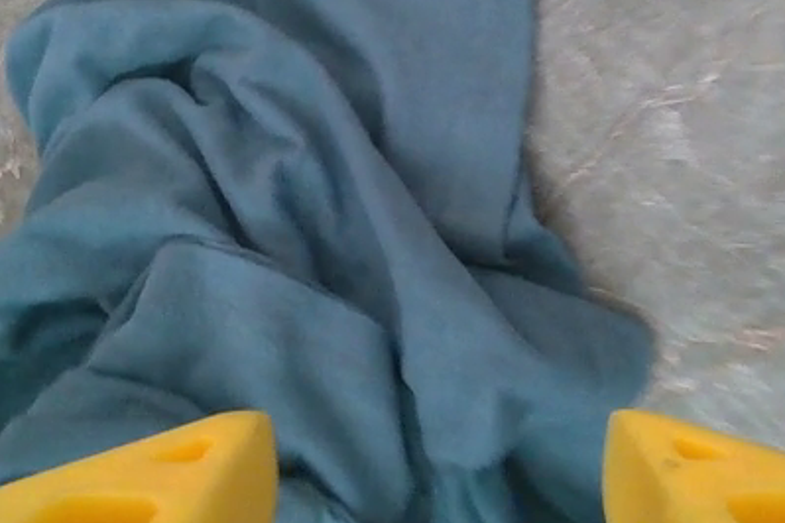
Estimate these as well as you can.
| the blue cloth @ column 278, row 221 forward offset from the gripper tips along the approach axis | 0.113 m |
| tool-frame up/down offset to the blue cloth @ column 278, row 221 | down: 0.035 m |
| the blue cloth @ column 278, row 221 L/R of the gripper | left |
